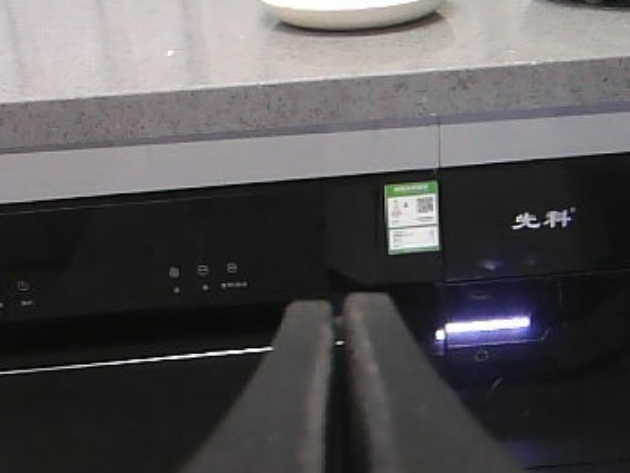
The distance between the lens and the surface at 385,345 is 10 cm.
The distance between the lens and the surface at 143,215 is 75 cm.
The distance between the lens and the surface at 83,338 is 80 cm.
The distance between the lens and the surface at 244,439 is 9 cm.
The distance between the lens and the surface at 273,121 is 71 cm.
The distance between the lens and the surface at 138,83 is 72 cm.
